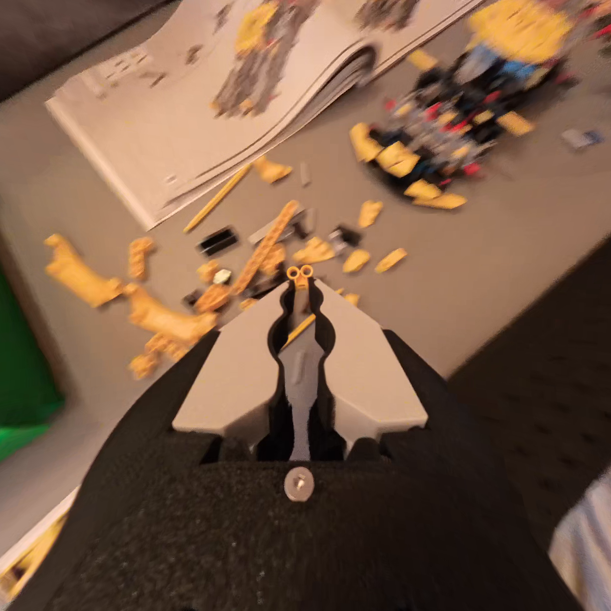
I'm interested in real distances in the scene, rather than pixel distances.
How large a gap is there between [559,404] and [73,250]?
0.38 m

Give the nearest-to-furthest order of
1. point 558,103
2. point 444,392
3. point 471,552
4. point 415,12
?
point 471,552, point 444,392, point 558,103, point 415,12

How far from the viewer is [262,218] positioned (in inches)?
8.95

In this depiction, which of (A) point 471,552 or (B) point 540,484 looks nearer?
(A) point 471,552

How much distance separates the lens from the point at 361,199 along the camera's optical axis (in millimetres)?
234

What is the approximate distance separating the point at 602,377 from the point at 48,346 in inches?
15.66

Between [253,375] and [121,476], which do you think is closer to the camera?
[121,476]

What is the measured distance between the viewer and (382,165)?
22.9 centimetres

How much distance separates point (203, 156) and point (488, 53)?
10.91 inches

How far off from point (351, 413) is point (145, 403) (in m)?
0.06

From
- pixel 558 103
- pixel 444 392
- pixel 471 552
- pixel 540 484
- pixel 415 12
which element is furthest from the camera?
pixel 415 12

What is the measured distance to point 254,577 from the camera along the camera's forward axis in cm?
3.9

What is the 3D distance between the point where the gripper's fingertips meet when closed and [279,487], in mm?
115

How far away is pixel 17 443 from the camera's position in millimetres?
148

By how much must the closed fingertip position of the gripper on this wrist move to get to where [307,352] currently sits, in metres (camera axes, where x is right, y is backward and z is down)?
(0.002, -0.045, 0.051)

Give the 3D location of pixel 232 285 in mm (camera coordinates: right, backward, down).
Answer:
(-60, -210, -16)

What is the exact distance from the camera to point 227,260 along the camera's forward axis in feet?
0.71

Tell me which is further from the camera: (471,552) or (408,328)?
(408,328)

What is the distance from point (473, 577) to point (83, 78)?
1.427 feet

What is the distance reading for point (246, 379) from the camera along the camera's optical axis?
76mm

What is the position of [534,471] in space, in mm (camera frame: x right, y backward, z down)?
(142, -159, 103)

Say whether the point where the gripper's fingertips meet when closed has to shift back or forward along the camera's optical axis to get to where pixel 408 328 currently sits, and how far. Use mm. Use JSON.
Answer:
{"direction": "forward", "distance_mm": 51}

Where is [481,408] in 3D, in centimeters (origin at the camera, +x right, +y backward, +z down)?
(11.6, -16.9, 6.8)

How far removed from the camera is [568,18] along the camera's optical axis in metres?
0.30

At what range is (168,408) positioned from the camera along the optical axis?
0.222 ft

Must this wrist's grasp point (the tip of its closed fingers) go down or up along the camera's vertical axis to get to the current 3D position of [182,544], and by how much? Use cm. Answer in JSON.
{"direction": "down", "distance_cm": 5.4}

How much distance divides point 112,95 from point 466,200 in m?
0.36
